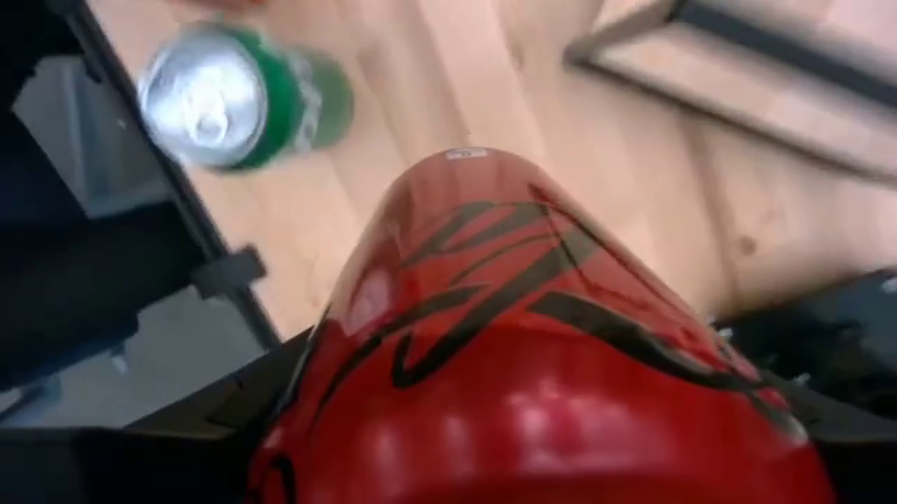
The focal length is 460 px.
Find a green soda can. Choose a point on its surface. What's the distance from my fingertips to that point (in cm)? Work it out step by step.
Where the fingertips would meet: pixel (489, 333), depth: about 10.9 cm
Green soda can: pixel (244, 97), depth: about 18.4 cm
Forward = object depth - fingertip depth = 18.4 - 10.9 = 7.5 cm
Right of the fingertips: about -9.2 cm
Down from the fingertips: about -8.3 cm
Total distance = sqrt(forward^2 + right^2 + down^2) = sqrt(7.5^2 + (-9.2)^2 + (-8.3)^2) = 14.5 cm
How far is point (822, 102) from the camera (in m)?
0.230
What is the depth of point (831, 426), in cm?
5.7
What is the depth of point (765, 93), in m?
0.231
